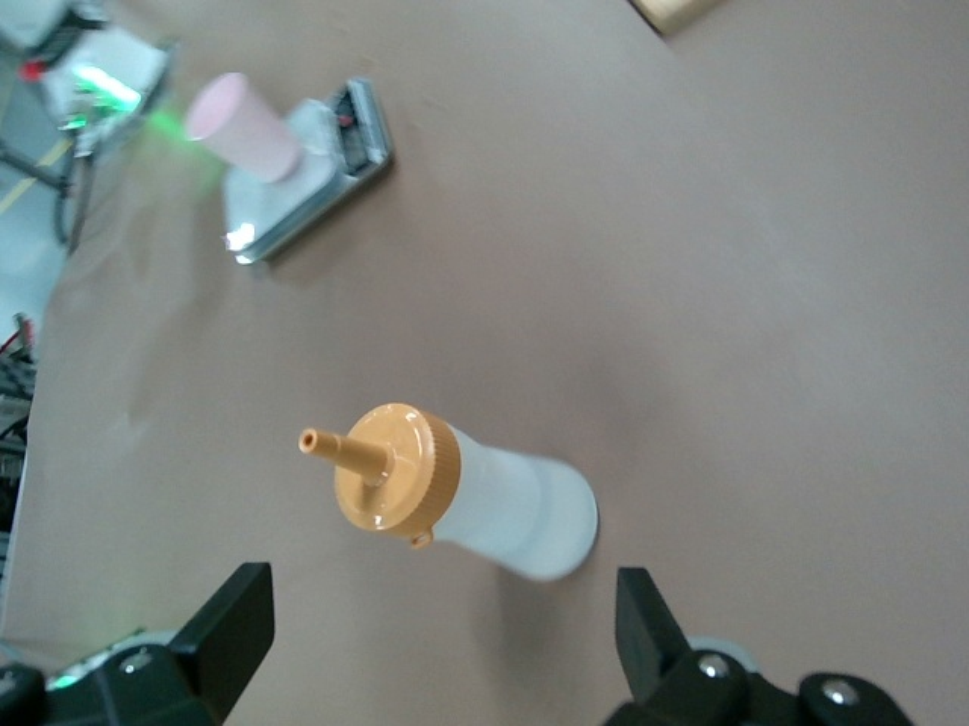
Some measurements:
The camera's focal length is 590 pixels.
**Can you tell whether the pink cup at (230, 117) is broader than 10 centimetres? Yes or no?**
No

**Compute the depth of the pink cup at (230, 117) in camera coordinates.**
52.1 centimetres

